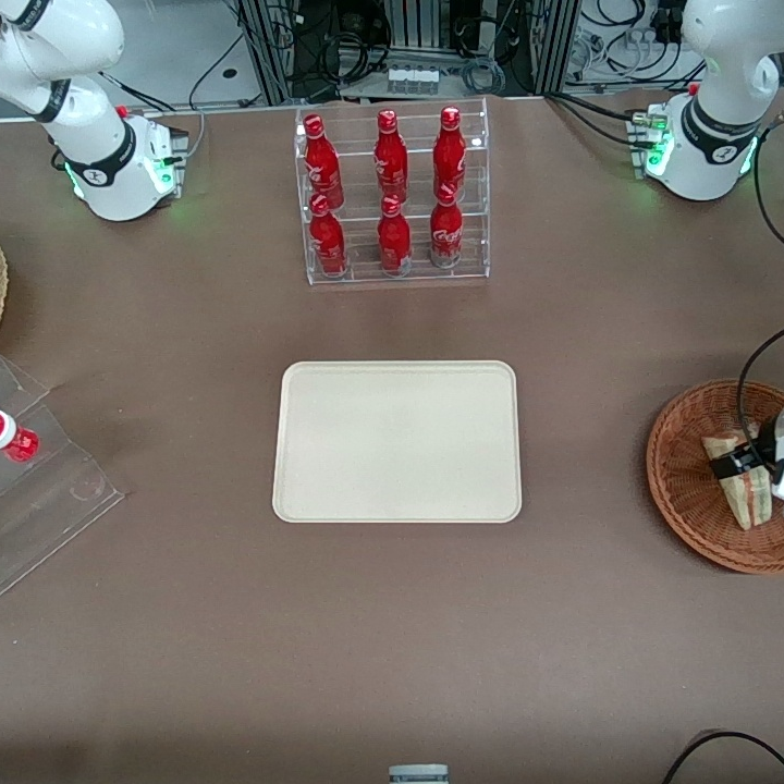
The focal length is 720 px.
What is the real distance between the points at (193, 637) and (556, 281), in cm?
79.9
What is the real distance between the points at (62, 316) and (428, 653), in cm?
83.1
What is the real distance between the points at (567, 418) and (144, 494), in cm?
66.8
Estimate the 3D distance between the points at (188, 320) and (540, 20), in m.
1.679
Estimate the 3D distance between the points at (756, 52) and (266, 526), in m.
0.967
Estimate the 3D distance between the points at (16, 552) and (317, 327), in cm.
57.4
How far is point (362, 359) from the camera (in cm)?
117.3
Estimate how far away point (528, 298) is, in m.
1.207
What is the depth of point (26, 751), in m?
0.973
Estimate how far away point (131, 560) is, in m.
1.070
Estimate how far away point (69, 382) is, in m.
1.189
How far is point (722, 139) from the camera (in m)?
1.149
